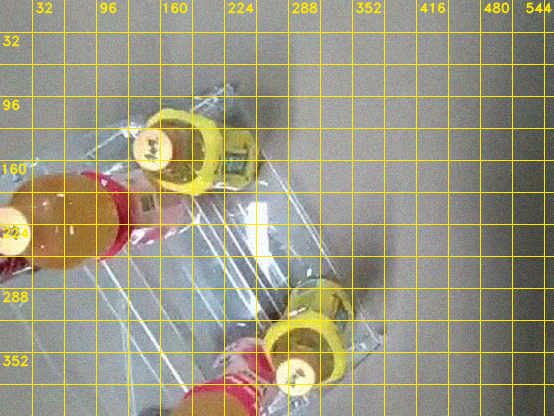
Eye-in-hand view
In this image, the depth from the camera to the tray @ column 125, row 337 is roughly 65 cm.
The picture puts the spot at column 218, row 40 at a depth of 62 cm.
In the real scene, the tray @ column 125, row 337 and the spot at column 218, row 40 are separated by 34 cm, point to point.
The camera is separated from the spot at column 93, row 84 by 64 cm.
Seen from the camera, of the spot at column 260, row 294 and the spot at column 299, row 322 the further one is the spot at column 260, row 294.
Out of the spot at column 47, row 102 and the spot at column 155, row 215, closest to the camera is the spot at column 155, row 215.
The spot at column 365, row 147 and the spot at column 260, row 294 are 19 cm apart.
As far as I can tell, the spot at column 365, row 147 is 60 cm from the camera.
